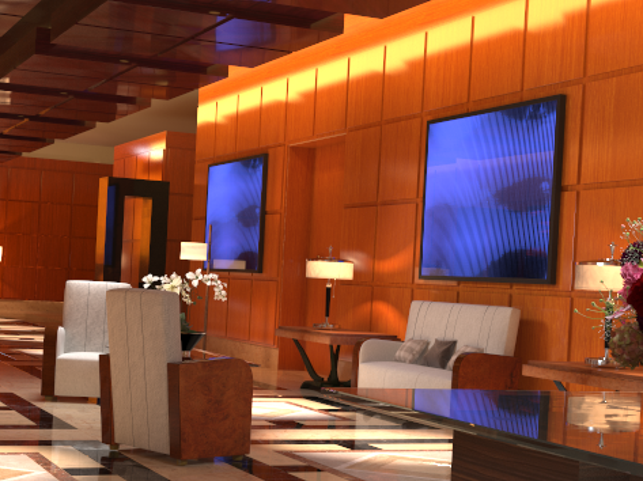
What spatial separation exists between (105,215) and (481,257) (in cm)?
931

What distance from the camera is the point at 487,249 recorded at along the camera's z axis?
10087 millimetres

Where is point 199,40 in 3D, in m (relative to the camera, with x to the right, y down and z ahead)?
(-1.16, -1.90, 11.47)

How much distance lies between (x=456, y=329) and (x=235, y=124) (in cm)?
655

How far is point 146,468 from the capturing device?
644cm

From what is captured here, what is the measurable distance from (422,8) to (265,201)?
389 cm

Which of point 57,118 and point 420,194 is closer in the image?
point 420,194

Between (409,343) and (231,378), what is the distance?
12.6 ft

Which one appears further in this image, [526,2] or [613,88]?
[526,2]

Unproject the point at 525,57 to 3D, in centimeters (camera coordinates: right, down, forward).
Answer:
(164, -147, 991)

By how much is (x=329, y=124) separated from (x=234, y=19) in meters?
2.86

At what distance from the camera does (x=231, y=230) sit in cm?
1547

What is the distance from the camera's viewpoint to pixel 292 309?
46.6ft

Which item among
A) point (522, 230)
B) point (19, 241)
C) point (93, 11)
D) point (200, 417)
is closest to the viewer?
point (200, 417)

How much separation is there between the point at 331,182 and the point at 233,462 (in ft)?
24.1

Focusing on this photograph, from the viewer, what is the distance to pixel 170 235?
812 inches

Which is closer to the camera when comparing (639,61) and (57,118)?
(639,61)

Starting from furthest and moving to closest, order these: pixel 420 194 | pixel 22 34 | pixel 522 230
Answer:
1. pixel 22 34
2. pixel 420 194
3. pixel 522 230

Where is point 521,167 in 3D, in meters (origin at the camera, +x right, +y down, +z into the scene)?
(1.59, -0.58, 9.73)

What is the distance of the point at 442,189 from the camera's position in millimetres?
10805

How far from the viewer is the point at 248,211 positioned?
14999mm

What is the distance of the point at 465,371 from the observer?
9071 mm

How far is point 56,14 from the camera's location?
11700 millimetres
